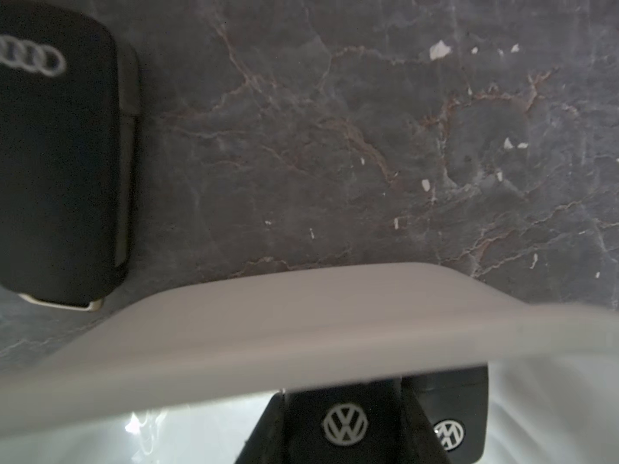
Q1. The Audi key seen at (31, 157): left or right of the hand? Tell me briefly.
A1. Horizontally, the Audi key seen at (31, 157) is offset from the gripper to the left.

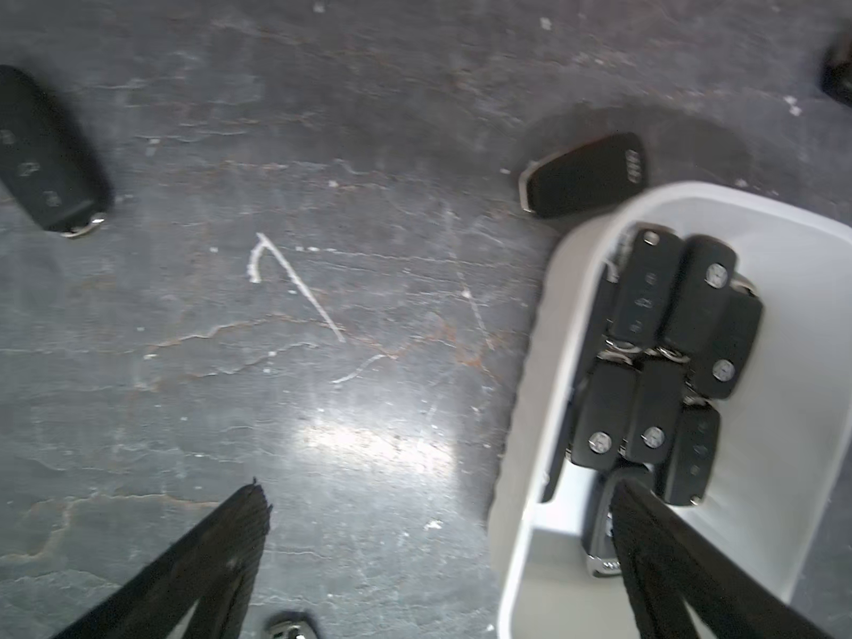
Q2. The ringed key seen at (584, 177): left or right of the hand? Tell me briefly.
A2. Horizontally, the ringed key seen at (584, 177) is offset from the gripper to the right.

